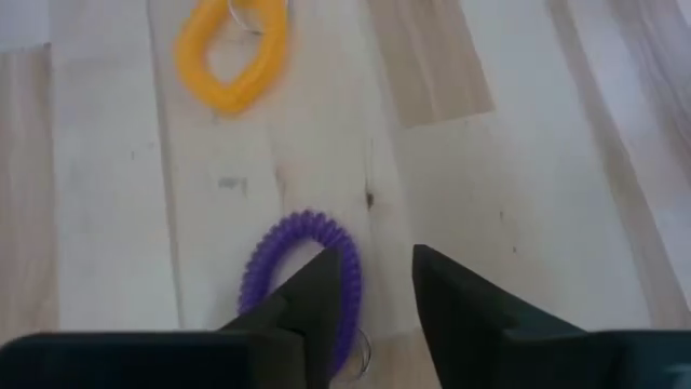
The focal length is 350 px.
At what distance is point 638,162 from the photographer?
132 mm

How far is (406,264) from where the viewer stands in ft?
0.418

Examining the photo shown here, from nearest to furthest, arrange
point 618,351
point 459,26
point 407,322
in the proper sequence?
point 618,351, point 407,322, point 459,26

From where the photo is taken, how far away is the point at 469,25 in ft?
0.482

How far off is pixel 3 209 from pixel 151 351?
0.155 m

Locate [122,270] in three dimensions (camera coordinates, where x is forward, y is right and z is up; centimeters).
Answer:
(13.0, -8.5, -2.7)

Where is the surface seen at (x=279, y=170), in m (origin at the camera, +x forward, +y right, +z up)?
(0.136, -0.027, 0.011)

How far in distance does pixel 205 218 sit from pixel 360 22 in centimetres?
10.3

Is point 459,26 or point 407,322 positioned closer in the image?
point 407,322

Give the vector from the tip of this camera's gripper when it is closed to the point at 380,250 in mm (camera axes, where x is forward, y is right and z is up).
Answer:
(19, 2, 0)

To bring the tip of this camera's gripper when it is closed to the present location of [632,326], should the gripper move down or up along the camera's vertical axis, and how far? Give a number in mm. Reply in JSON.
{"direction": "down", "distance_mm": 26}

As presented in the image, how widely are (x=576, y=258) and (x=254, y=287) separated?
0.117m

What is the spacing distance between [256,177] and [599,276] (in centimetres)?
13.2

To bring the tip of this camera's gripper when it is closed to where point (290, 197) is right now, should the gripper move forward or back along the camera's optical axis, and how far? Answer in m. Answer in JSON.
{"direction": "forward", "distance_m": 0.024}

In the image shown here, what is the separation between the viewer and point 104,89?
0.146 m

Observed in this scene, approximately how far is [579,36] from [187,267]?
182mm

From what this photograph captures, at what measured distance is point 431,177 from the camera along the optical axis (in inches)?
5.27

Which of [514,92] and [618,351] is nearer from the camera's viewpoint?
[618,351]

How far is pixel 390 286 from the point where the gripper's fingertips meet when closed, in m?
0.021

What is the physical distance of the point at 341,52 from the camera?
0.146 meters

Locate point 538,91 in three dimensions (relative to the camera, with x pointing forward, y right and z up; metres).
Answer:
(0.139, 0.077, 0.043)

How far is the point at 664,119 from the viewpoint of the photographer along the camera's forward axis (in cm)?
13.5

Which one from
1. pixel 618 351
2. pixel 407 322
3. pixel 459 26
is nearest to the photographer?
pixel 618 351

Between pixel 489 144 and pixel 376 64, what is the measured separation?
0.184 ft

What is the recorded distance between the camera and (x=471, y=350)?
6.8 cm

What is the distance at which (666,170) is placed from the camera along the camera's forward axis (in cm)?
13.1
